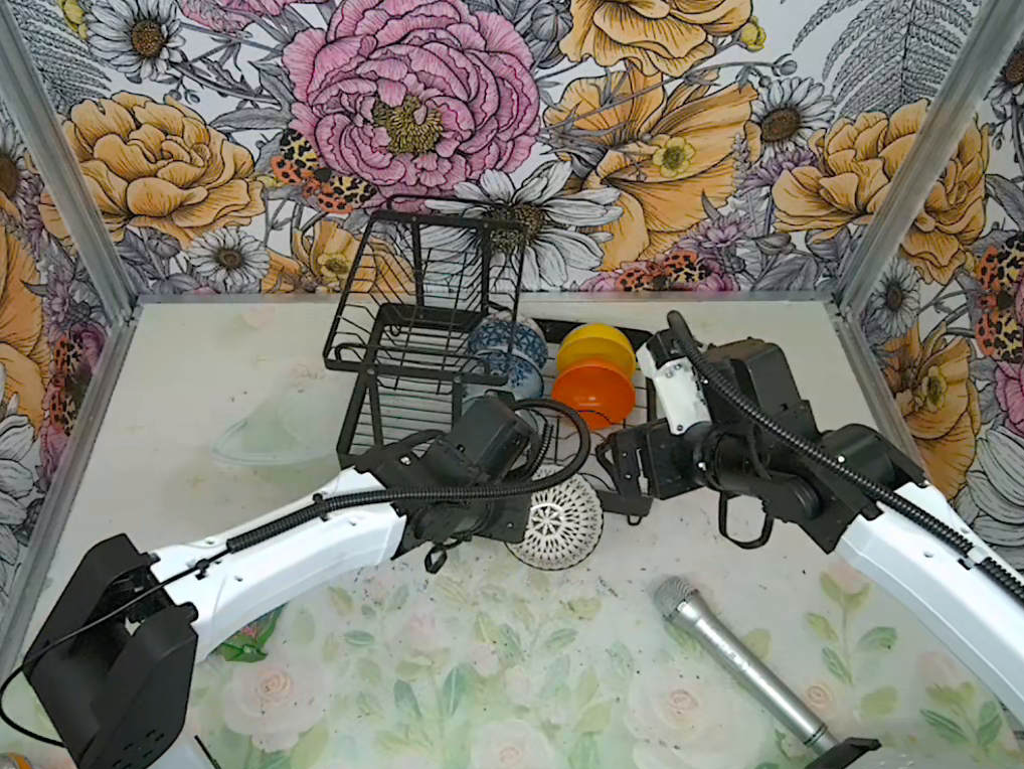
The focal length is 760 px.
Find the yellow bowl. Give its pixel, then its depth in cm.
(589, 340), 105.1 cm
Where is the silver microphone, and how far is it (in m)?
(681, 601), 0.872 m
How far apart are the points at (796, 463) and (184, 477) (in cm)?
77.8
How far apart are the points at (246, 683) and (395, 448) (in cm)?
40.9
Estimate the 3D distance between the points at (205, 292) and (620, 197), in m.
0.689
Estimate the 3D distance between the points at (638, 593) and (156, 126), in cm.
87.7
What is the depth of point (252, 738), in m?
0.818
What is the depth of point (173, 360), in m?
1.151
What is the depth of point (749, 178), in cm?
111.1
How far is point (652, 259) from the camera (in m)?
1.232
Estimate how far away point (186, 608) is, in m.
0.454
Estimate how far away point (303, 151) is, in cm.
107.5
